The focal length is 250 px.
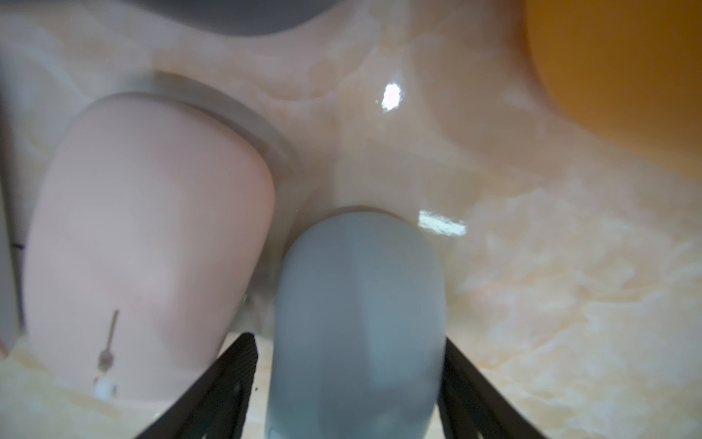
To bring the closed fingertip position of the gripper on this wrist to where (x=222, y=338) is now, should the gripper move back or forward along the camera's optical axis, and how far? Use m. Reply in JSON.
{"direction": "back", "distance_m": 0.023}

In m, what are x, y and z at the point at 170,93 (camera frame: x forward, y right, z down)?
(0.071, -0.050, -0.032)

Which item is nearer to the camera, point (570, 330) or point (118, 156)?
point (118, 156)

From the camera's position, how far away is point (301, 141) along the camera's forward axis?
0.076m

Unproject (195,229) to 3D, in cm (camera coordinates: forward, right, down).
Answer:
(6.0, -3.7, 0.4)

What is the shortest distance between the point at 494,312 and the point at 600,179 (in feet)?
0.189

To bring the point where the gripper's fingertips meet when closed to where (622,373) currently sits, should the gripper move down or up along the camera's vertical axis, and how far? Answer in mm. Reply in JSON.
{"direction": "down", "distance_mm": 19}

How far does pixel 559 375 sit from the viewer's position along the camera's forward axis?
0.113 m

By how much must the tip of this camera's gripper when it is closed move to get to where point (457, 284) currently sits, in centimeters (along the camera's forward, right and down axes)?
(0.0, 4.4, -2.5)

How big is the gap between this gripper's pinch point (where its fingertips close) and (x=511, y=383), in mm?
83

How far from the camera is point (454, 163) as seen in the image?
0.262 feet

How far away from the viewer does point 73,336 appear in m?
0.067

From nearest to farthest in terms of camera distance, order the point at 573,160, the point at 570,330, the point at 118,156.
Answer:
1. the point at 118,156
2. the point at 573,160
3. the point at 570,330

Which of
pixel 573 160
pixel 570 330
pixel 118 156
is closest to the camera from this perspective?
pixel 118 156

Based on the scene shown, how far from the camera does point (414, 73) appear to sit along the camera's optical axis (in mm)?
71

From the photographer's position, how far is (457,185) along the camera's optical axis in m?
0.082

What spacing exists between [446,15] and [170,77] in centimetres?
7.8

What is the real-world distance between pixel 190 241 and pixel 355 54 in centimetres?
6.4

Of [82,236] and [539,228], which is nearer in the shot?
[82,236]

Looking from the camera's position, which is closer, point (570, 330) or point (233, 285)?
point (233, 285)

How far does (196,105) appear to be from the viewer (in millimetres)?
72

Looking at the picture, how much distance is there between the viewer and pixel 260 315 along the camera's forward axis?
9.7 cm

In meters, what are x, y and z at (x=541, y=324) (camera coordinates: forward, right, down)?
(0.103, 0.083, 0.044)

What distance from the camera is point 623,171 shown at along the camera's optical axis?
3.24 inches

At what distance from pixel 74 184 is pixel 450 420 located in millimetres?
127

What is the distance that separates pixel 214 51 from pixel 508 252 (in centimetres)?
11.4

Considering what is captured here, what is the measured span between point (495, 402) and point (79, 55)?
14.5cm
